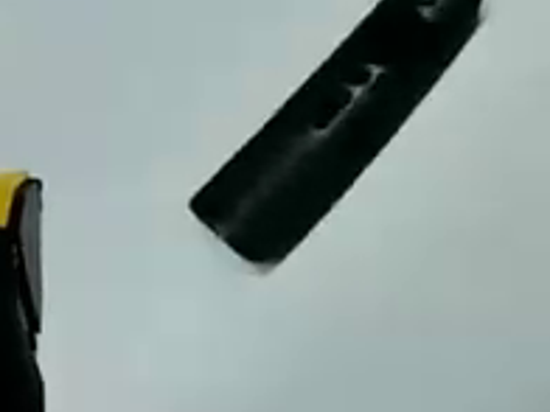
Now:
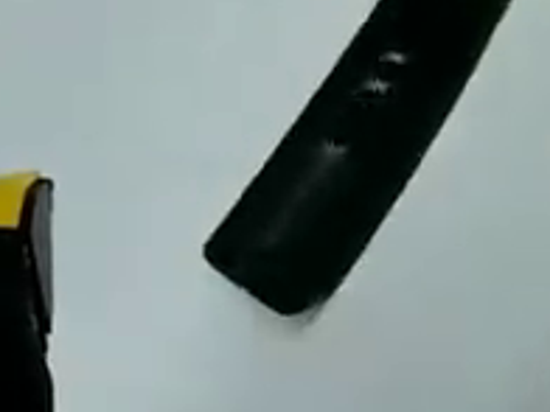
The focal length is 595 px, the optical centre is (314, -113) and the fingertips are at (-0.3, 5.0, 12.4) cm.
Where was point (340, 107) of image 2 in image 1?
[320, 101]
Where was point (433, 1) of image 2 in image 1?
[408, 27]
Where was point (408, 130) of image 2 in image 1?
[375, 124]
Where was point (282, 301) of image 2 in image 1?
[252, 250]
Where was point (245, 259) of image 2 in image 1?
[225, 213]
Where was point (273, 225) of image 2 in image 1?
[253, 187]
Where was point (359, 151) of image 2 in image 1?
[334, 135]
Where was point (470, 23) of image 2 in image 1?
[436, 48]
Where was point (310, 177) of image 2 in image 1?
[290, 151]
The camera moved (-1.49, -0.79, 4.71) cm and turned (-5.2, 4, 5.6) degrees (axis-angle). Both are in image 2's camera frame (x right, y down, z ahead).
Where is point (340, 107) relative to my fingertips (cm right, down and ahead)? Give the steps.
In image 1: (320, 101)
Lens distortion: small
With the camera's turn undone = (320, 101) rotated by (5.2, -4, -5.6) degrees = (297, 42)
Parallax in y = 42 - 107 = -65 px
Pixels from centre = 42 - (-113) = 155 px
Depth = (focal length · move down - pixels from centre · move ahead) / parallax = (595 · (-0.79) - 155 · 4.71) / (-65) = (-470.05 - 730.05) / (-65) = -1200.1 / (-65) = 18.5 cm
Right of the camera ≈ 0.9 cm
Down from the camera ≈ 7.2 cm
Offset = (right, down, depth) - fingertips = (0.9, 7.2, 18.5) - (-0.3, 5.0, 12.4) = (1.2, 2.2, 6.1) cm
Would the fingertips close on that exact spot? no
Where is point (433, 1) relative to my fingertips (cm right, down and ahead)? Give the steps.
In image 1: (408, 27)
Lens distortion: small
With the camera's turn undone = (408, 27) rotated by (5.2, -4, -5.6) degrees = (375, -37)
Parallax in x = 375 - 433 = -58 px
Pixels from centre = 375 - 314 = 61 px
Depth = (focal length · move right - pixels from centre · move ahead) / parallax = (595 · (-1.49) - 61 · 4.71) / (-58) = (-886.55 - 287.31) / (-58) = -1173.86 / (-58) = 20.2 cm
Right of the camera = (x - centre x) · depth / focal length = (433 - 314) · 20.2 / 595 = 4.0 cm
Down from the camera = (y - centre y) · depth / focal length = (1 - (-113)) · 20.2 / 595 = 3.9 cm
Offset = (right, down, depth) - fingertips = (4.0, 3.9, 20.2) - (-0.3, 5.0, 12.4) = (4.3, -1.1, 7.8) cm
Would the fingertips close on that exact spot? no
